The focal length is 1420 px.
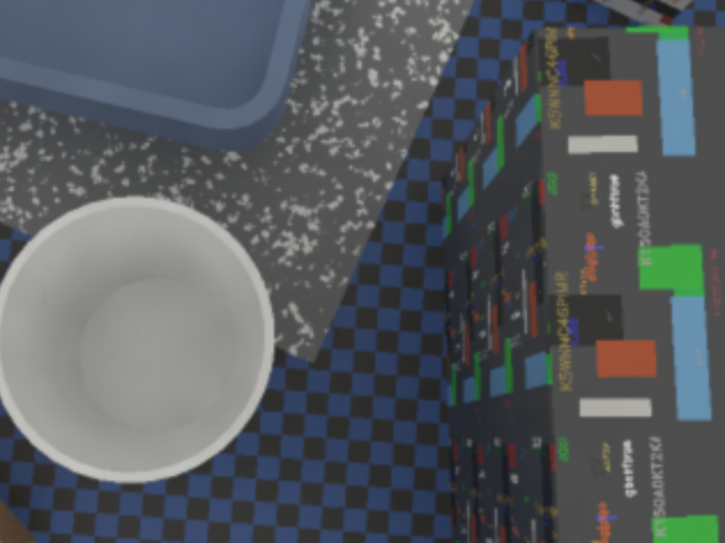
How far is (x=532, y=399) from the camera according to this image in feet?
1.195

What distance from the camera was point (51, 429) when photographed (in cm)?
46.3

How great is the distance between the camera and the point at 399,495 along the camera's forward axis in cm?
54.3

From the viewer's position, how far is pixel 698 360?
13.60 inches

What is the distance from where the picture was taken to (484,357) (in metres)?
0.448

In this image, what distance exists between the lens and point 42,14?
55.2 cm
